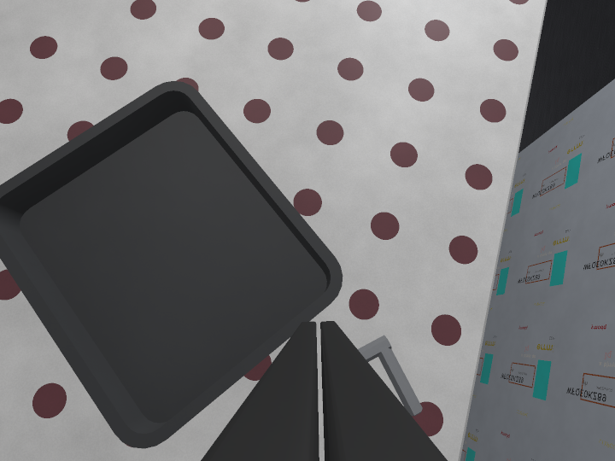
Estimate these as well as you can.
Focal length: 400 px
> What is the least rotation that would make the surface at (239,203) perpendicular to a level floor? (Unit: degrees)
Roughly 90°.
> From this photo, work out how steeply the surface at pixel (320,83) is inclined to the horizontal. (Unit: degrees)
Roughly 0°.
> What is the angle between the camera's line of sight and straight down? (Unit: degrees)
Roughly 14°.
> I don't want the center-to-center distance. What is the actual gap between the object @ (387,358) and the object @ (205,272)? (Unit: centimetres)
Roughly 2.7 cm.
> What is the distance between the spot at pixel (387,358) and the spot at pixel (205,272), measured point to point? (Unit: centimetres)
Roughly 10.7 cm.
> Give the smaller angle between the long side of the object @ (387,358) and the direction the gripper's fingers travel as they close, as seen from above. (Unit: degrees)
Roughly 65°.
